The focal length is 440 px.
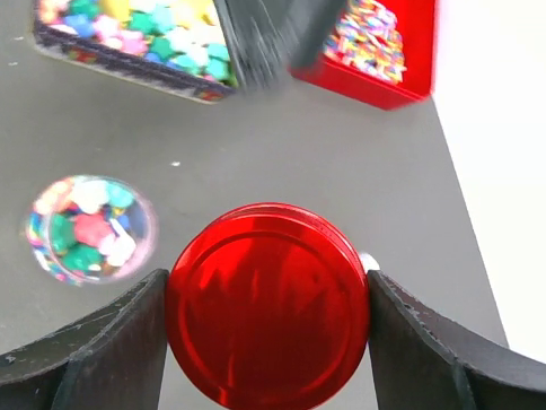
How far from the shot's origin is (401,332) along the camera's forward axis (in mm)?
104

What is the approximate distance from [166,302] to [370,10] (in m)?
0.535

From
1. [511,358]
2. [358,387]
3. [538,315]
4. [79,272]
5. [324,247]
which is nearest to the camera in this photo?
[511,358]

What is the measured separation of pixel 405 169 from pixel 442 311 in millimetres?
212

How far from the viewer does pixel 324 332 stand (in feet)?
0.425

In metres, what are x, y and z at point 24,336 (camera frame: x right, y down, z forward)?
(-0.193, 0.102, 0.341)

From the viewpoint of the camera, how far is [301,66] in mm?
224

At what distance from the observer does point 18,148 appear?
1.140 feet

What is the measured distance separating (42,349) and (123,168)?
327 millimetres

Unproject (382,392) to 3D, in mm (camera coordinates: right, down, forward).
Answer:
(31, 52, 120)

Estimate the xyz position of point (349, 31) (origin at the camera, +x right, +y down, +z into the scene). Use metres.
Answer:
(0.093, -0.210, 0.540)

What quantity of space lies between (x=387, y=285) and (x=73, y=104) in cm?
33.2

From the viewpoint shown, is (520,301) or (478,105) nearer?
(478,105)

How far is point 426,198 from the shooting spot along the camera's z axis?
61.8 cm

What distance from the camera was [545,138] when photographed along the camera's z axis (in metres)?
0.543

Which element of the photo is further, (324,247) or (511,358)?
(324,247)

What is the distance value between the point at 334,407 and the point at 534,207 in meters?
0.376

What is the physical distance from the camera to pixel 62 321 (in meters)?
0.357

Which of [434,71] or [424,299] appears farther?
[424,299]

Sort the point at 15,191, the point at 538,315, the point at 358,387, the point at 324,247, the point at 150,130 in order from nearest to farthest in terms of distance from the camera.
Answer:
the point at 324,247 → the point at 15,191 → the point at 150,130 → the point at 358,387 → the point at 538,315

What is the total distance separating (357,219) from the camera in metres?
0.541

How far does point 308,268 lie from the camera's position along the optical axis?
0.130 m

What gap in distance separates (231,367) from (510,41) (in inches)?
21.83
